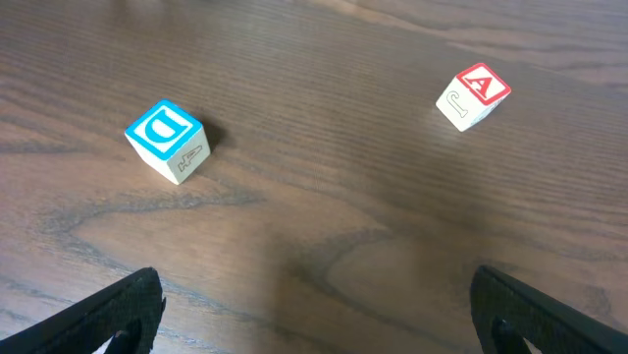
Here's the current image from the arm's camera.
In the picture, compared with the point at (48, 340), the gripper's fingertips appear higher.
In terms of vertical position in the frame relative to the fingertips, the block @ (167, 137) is further up.
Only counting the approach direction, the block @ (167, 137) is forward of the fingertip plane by 9cm.
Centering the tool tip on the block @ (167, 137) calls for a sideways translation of 8cm to the left.
